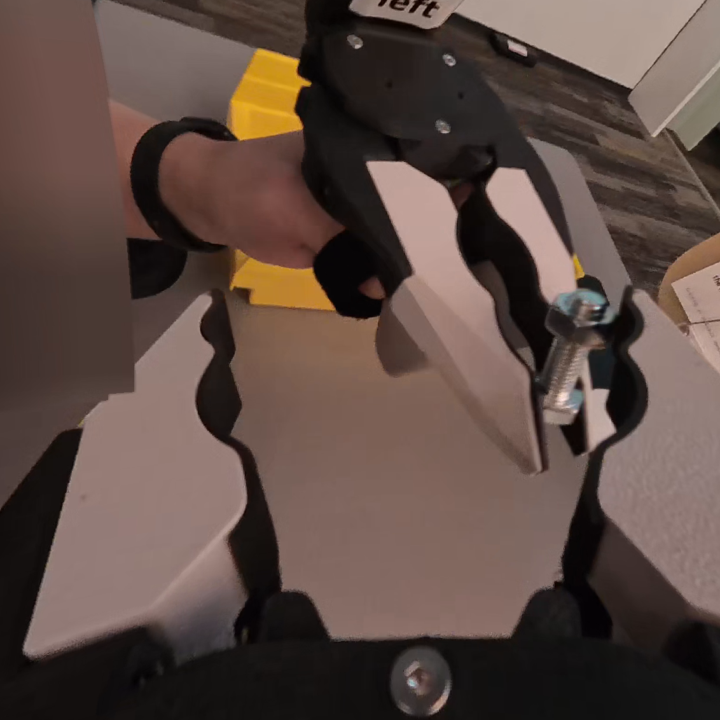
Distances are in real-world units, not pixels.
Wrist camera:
The Euclidean distance from the spot at [507, 483] to the spot at [359, 116] measures 13.7 inches.
Seen from the camera, the spot at [242, 206] lies at a depth of 8.4 inches.
The distance between the lens and the spot at [311, 490] is 14.7 inches.
Looking through the camera, the spot at [507, 483] is about 16.8 inches away.
The estimated depth of the spot at [13, 514] from the camera is 3.1 inches.
Between the spot at [359, 116] and the spot at [656, 548], the one lying at greater depth is the spot at [359, 116].
